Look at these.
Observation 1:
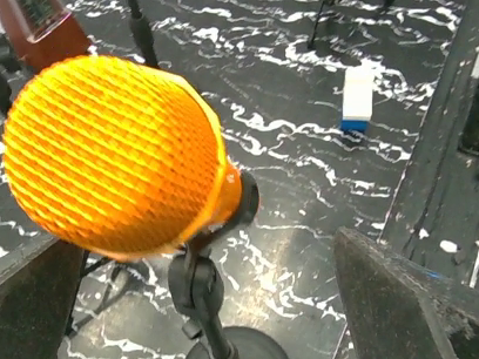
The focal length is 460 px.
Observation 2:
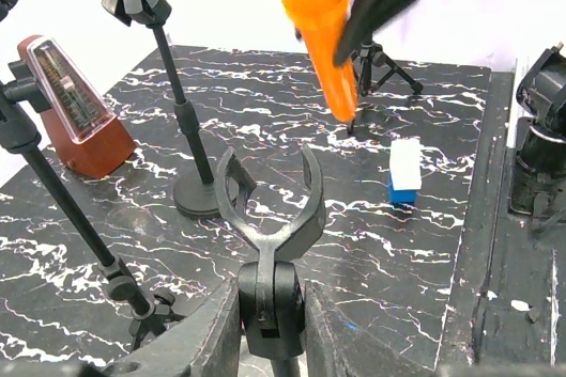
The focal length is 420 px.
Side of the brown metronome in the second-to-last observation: left.
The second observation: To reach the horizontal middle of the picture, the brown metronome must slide right.
